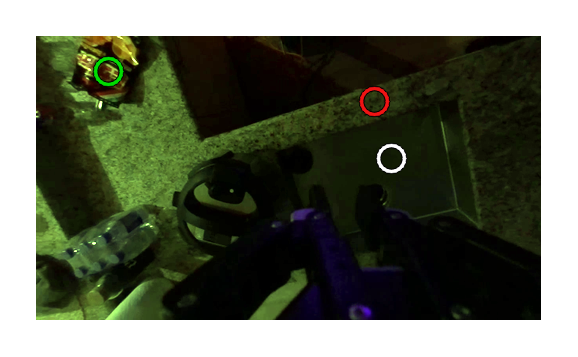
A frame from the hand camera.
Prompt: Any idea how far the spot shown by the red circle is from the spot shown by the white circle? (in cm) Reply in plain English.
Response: About 26.1 centimeters apart.

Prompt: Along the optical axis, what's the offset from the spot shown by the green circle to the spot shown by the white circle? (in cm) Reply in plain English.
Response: Around 19.5 centimeters deeper.

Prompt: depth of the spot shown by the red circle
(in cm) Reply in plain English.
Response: Somewhere near 76.2 centimeters.

